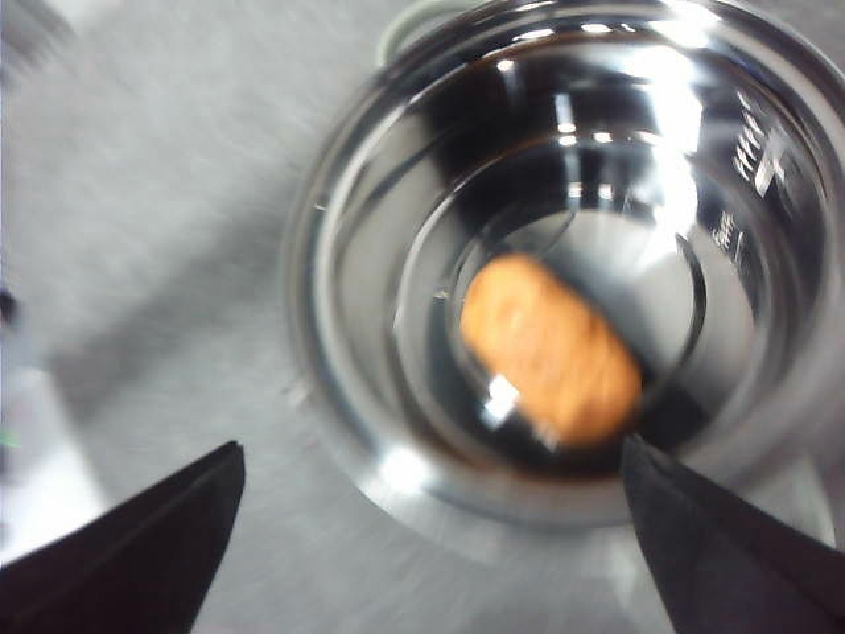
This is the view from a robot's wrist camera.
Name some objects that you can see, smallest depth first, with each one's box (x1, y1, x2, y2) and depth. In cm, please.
1. orange food piece: [461, 255, 642, 446], 25.1 cm
2. shiny metal bowl: [287, 0, 845, 543], 28.0 cm
3. white object: [0, 322, 108, 567], 43.5 cm

